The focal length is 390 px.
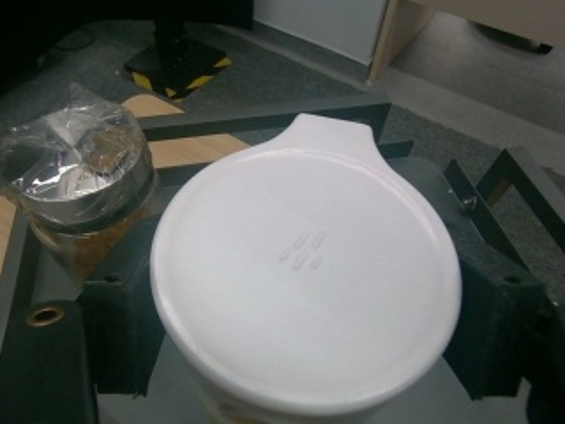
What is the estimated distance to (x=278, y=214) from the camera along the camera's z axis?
8.9 cm

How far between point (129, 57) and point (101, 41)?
195 mm

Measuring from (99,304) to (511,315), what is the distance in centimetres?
8.0

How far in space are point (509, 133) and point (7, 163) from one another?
170.4cm

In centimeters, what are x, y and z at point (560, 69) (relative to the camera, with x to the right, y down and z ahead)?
(122.3, -62.8, 176.8)

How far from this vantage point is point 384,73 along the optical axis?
66.99 inches

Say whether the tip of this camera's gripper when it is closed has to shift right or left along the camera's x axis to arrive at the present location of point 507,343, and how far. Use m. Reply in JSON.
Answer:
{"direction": "right", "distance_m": 0.043}

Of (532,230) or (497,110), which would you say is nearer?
(532,230)

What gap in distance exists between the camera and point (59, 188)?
0.15 meters

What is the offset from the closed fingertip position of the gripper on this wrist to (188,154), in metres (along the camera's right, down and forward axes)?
(-0.127, -0.082, 0.388)

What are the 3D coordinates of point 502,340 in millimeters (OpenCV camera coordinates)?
(44, 26, 79)

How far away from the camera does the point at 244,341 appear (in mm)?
70

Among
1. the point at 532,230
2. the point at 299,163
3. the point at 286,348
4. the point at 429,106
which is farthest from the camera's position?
the point at 429,106

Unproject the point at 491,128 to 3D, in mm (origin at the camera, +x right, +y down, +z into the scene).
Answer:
(805, -324, 1532)

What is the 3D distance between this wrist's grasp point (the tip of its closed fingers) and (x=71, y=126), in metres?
0.12

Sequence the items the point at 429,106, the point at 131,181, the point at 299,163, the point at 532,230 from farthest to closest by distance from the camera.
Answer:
the point at 429,106, the point at 532,230, the point at 131,181, the point at 299,163

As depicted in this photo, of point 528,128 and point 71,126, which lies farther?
point 528,128

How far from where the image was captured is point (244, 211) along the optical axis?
3.49 inches

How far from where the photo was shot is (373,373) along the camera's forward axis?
6.9 cm

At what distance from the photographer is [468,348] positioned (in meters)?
0.09

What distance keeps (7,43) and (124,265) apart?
1.71 m

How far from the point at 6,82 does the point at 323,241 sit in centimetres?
189.9

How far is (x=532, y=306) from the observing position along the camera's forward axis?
3.05 inches

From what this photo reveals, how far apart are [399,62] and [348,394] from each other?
189.5 centimetres

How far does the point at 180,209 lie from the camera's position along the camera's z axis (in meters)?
0.09

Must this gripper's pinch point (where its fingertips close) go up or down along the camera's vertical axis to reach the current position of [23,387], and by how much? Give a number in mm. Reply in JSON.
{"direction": "down", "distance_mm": 19}

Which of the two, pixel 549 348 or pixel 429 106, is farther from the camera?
pixel 429 106
